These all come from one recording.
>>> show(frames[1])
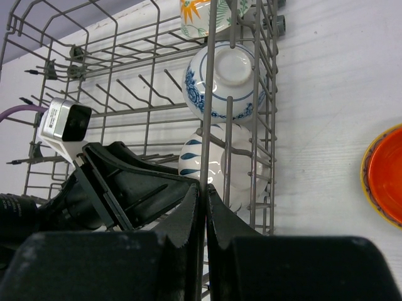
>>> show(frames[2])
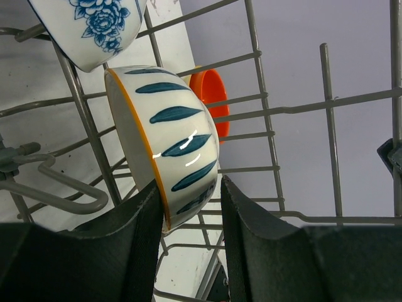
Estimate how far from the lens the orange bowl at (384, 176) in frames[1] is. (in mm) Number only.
263

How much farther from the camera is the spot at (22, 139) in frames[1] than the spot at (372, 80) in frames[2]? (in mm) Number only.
215

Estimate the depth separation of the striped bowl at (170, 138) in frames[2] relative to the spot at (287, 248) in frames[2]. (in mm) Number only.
84

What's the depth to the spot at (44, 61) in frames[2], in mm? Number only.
195

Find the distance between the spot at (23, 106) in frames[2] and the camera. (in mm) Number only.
178

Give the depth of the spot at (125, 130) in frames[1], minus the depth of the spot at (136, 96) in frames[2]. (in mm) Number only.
369

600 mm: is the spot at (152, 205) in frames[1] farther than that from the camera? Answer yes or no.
no

